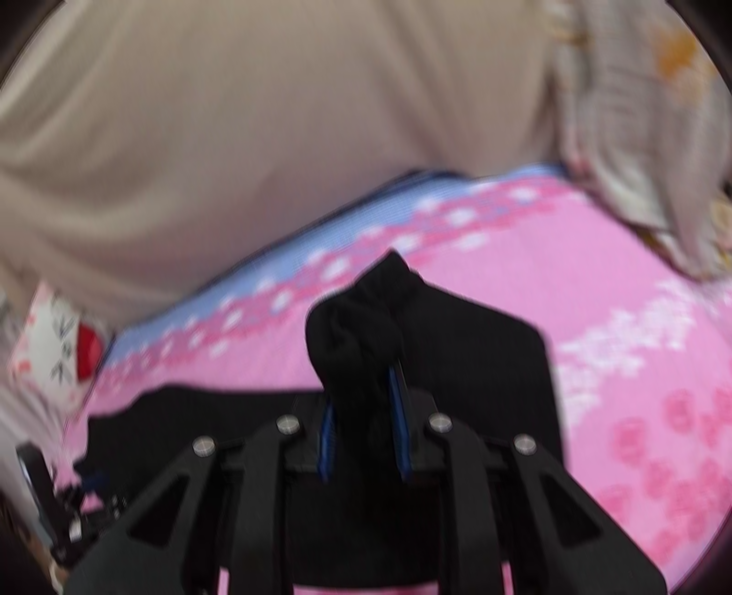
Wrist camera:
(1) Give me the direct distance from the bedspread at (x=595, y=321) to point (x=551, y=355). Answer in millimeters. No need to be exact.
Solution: 62 mm
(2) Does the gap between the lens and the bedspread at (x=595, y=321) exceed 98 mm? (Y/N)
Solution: Y
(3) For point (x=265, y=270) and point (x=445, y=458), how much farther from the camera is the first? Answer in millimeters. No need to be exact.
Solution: 415 mm
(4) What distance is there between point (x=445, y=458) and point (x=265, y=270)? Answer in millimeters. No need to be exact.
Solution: 470 mm
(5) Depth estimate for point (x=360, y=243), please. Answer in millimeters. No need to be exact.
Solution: 416 mm
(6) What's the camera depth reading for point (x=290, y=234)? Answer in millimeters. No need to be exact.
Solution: 486 mm
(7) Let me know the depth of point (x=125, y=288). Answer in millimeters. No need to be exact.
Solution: 483 mm
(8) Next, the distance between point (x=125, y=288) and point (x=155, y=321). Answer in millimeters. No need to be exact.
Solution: 129 mm
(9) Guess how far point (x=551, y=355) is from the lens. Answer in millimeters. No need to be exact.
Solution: 195 mm
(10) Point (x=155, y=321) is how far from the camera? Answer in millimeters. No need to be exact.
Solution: 579 mm
